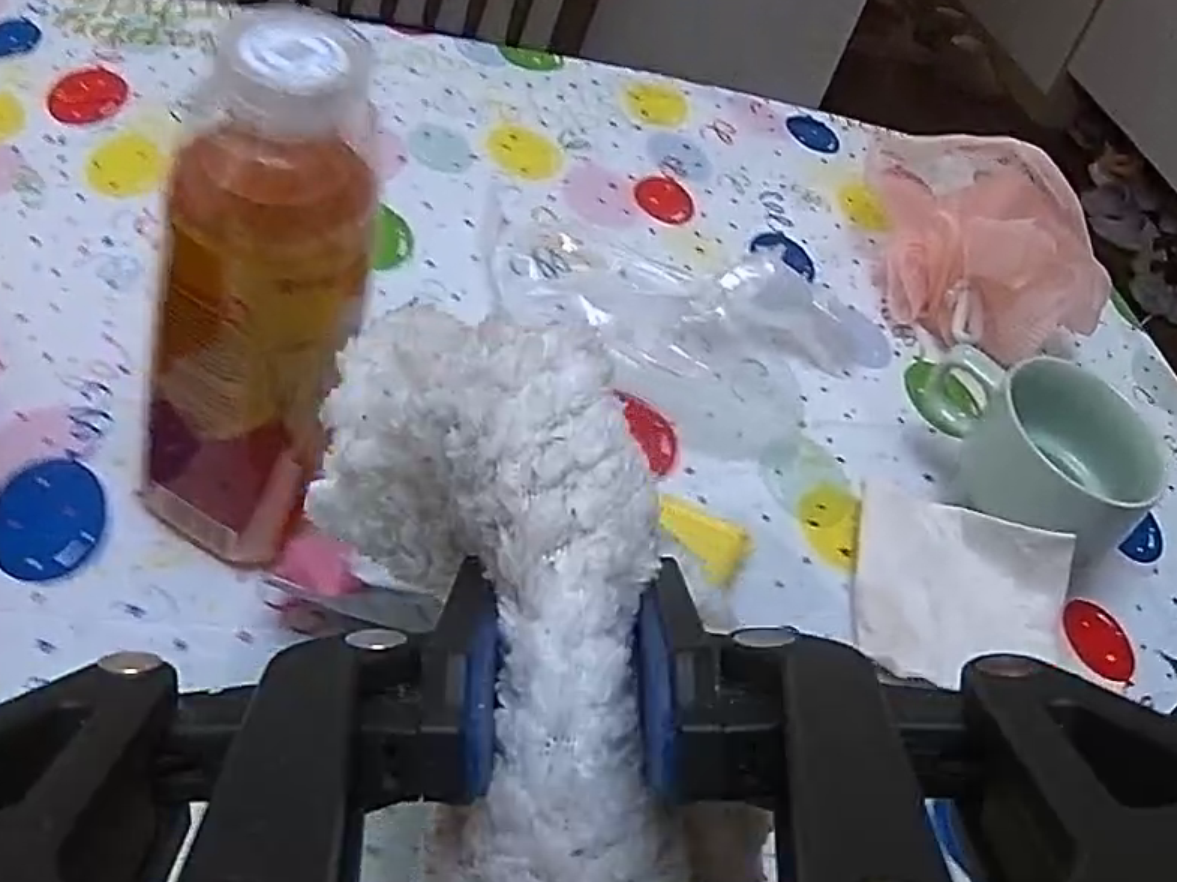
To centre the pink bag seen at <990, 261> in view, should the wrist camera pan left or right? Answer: right
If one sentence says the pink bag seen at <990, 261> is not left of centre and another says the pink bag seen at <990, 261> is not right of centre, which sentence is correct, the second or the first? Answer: the first
